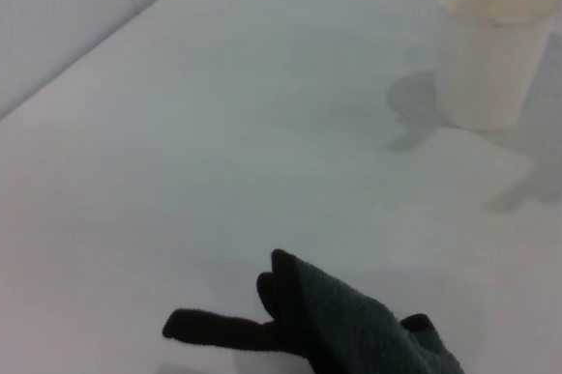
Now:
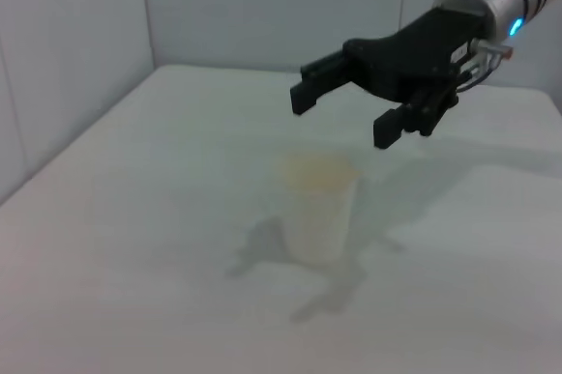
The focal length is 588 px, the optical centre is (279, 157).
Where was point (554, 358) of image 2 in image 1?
out of view
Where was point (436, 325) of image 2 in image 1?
out of view
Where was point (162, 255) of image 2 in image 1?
[281, 108]
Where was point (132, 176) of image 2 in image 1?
[249, 18]
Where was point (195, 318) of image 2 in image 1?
[319, 184]
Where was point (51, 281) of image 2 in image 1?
[152, 126]
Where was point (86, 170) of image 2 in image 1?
[199, 9]
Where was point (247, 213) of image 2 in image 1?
[388, 67]
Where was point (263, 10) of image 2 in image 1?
out of view
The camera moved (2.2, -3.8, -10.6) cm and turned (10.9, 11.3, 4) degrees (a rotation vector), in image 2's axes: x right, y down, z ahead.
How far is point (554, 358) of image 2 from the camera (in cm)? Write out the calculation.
Same point in image 1: out of view, so can't triangulate
Depth by eye ≈ 41.9 cm
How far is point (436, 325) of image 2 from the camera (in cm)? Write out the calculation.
Same point in image 1: out of view, so can't triangulate
Depth by eye ≈ 44.5 cm
